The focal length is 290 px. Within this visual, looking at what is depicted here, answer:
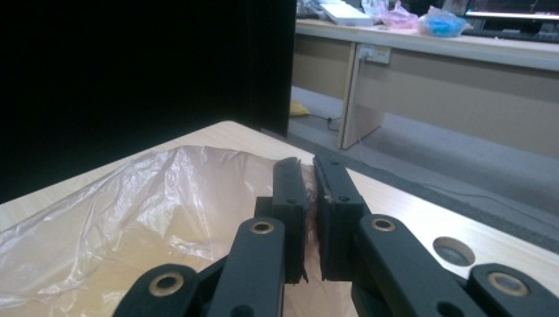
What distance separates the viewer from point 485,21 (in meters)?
1.519

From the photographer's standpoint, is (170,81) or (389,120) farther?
(389,120)

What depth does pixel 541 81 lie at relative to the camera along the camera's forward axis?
3.810 ft

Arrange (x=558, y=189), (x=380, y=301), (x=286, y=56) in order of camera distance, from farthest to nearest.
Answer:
(x=558, y=189) → (x=286, y=56) → (x=380, y=301)

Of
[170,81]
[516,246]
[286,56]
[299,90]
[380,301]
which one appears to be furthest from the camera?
[299,90]

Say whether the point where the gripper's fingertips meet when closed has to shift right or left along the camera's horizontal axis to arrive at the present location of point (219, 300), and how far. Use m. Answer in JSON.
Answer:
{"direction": "left", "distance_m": 0.019}

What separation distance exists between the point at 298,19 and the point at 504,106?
1.213 m

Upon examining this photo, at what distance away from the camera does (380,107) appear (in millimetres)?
1646

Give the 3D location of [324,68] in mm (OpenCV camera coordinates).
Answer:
(279, -550, 1744)

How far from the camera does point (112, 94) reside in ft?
3.283

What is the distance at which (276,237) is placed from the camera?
65 mm

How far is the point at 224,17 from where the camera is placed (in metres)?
1.241

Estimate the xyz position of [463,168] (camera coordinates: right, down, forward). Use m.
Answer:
(1.146, 0.061, 1.772)

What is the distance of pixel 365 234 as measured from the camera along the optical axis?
6.7 centimetres

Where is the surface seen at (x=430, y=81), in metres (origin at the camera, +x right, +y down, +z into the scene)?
(0.755, -0.385, 1.422)

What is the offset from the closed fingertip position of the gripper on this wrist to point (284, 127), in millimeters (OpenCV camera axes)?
(19, -182, 1516)

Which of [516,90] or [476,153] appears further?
[476,153]

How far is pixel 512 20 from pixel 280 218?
196.1cm

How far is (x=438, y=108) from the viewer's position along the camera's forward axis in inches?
57.23

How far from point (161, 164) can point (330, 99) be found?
2321mm

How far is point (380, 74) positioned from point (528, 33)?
74.1 centimetres

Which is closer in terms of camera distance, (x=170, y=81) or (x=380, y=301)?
(x=380, y=301)

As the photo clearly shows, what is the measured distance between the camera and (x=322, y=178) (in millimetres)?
91

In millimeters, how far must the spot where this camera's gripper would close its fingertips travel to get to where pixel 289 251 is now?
41

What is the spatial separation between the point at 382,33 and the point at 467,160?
3.394ft

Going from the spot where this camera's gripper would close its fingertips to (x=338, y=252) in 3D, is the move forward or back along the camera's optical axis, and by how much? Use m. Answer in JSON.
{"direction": "back", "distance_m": 0.034}

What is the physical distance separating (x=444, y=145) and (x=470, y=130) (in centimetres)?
64.8
